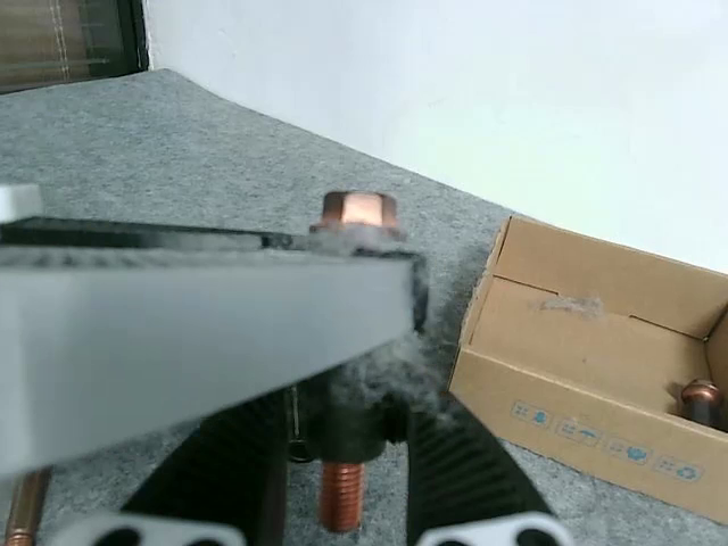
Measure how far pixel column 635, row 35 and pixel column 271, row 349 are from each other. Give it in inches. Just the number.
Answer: 16.1
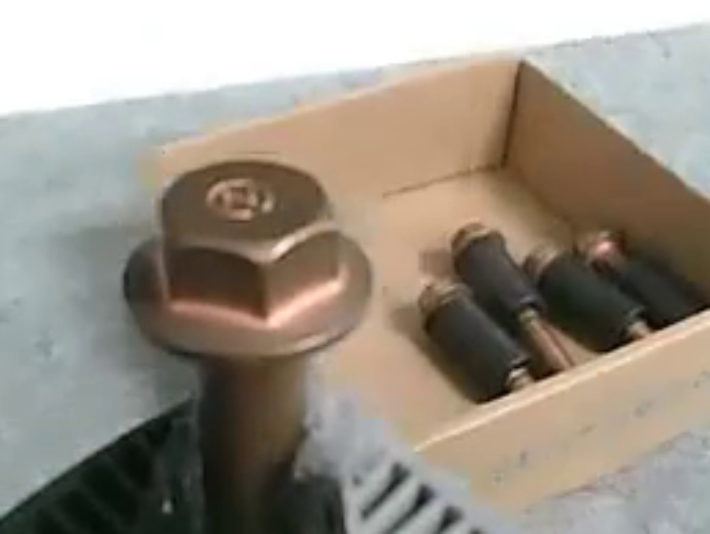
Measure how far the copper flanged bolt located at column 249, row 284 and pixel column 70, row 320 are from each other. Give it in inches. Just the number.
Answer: 13.0
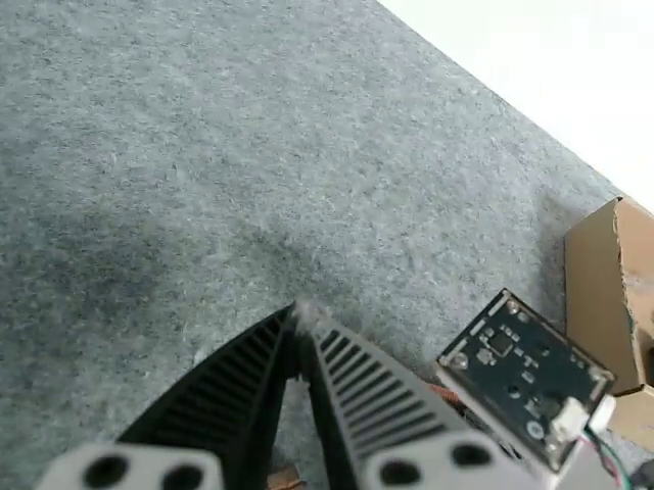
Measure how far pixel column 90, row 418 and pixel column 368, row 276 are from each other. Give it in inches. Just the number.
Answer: 6.2
